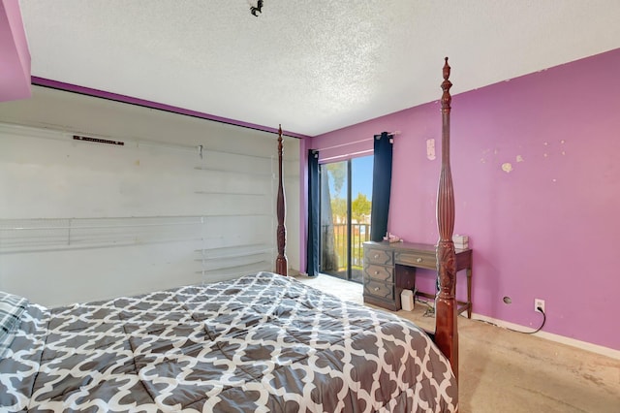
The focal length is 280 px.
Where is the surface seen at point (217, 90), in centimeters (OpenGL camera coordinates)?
(-98, 122, -297)

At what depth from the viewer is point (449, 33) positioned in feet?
6.48

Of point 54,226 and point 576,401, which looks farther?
point 54,226

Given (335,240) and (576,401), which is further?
(335,240)

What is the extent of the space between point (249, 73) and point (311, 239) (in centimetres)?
287

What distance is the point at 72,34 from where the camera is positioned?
79.5 inches

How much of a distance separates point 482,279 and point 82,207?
4.43m

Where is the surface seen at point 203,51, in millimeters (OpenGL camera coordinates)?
(-841, 1225, -2230)

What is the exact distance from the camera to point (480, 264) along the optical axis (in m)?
2.95

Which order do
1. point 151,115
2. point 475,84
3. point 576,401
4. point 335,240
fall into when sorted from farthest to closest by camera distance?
point 335,240 → point 151,115 → point 475,84 → point 576,401

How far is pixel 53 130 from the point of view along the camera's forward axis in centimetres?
299

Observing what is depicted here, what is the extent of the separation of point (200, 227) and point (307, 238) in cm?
174

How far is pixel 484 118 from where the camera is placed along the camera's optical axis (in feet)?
9.50

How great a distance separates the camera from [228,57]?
232 cm

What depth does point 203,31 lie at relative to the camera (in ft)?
6.48

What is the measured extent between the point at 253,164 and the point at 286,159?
70 cm

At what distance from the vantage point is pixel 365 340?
50.2 inches

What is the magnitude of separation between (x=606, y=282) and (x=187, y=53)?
3825 mm

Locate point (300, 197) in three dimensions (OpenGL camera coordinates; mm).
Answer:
(-161, 161, -4922)

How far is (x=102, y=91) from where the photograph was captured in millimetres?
2990

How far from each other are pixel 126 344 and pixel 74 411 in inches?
17.7

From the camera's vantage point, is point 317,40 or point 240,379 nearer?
point 240,379

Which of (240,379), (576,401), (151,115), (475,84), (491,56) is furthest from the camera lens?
(151,115)
